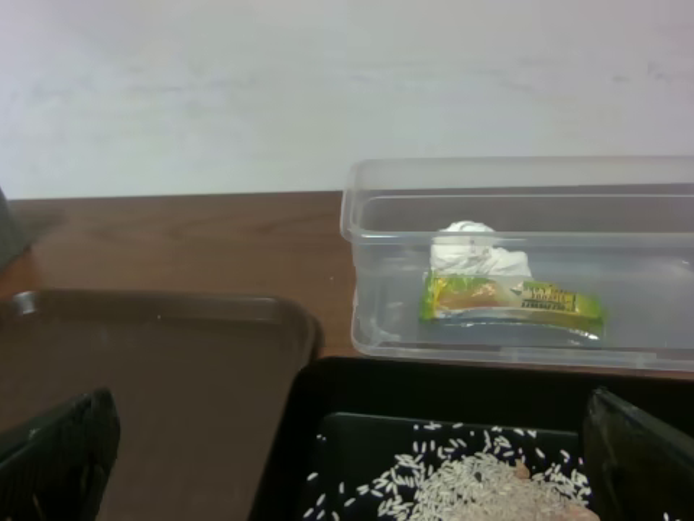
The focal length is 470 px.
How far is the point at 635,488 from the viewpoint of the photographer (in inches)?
2.98

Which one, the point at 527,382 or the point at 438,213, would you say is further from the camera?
the point at 438,213

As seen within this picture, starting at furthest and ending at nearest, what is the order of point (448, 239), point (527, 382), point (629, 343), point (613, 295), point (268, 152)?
point (268, 152) → point (613, 295) → point (629, 343) → point (448, 239) → point (527, 382)

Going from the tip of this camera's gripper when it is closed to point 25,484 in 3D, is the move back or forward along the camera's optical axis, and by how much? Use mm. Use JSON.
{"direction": "back", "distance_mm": 27}

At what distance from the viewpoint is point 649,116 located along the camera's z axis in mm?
550

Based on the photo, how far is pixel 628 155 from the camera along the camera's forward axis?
575 mm

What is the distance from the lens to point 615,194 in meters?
0.387

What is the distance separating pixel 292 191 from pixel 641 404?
0.460 m

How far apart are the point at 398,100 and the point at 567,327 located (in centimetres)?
33.5

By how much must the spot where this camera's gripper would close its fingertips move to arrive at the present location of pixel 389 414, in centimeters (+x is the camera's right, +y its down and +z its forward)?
(2.8, 6.4, 20.5)

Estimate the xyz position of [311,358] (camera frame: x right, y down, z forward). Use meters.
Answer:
(-0.026, 0.071, 0.343)

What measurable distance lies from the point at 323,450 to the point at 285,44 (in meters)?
0.441

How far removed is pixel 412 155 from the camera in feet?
1.932

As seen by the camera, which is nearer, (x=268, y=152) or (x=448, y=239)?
(x=448, y=239)

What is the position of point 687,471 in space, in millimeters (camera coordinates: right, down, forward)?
(48, 29, 66)

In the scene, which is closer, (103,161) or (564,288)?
(564,288)

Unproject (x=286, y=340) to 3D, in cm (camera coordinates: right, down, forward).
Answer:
(-4.7, 6.3, 36.7)

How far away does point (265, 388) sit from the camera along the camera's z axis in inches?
12.86

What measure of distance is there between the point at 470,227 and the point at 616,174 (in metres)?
0.231

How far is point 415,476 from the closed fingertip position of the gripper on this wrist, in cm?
19.3

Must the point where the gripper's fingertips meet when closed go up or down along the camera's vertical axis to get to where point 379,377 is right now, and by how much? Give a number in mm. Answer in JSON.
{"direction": "down", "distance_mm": 38}

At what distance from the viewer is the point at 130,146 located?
601 mm

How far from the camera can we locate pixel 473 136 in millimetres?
573

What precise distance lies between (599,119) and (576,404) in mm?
410

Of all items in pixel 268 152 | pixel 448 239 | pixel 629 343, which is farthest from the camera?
pixel 268 152

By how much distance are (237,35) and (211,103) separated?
0.282 ft

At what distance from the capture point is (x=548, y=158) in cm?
53.9
